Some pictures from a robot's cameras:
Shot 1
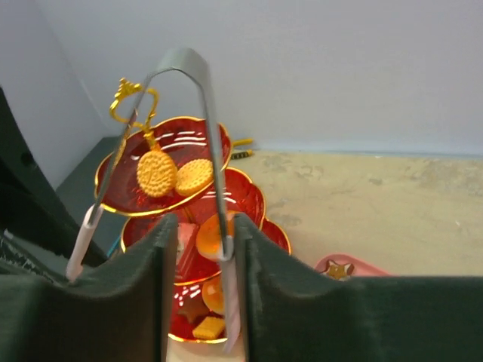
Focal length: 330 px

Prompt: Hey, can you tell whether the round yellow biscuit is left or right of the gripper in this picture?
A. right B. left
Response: B

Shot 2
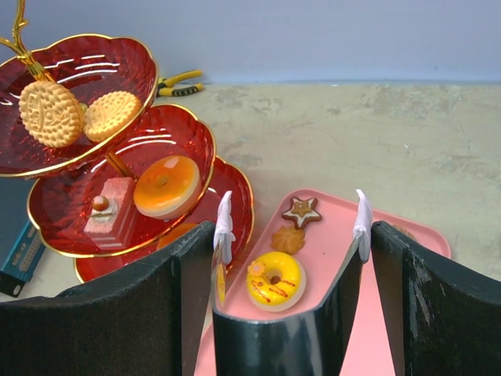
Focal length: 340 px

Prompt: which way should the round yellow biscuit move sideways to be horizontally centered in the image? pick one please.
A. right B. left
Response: A

